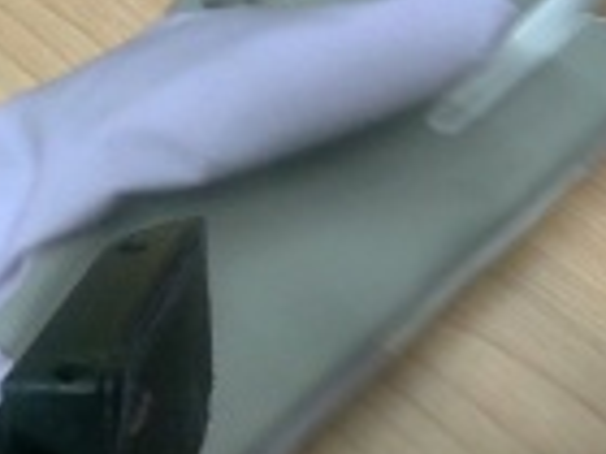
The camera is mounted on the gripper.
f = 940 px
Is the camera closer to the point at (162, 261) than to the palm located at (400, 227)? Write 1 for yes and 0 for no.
1
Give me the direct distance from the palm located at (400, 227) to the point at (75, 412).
That's roughly 5.0 inches.
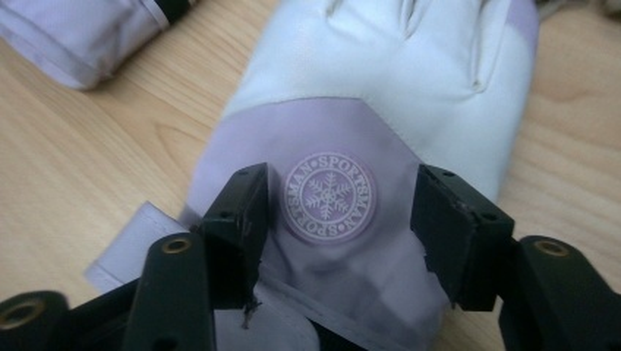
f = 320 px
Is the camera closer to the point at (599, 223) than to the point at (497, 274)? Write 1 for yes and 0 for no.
0
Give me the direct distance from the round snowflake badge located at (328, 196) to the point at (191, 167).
That's roughly 2.9 inches.
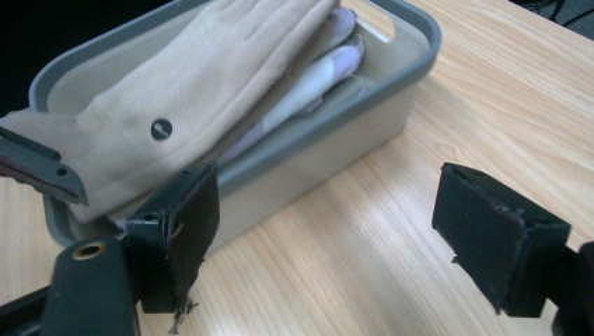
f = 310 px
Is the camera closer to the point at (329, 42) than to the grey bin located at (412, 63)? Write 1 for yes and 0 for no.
0
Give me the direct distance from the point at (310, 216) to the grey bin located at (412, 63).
That's roughly 5.1 inches.
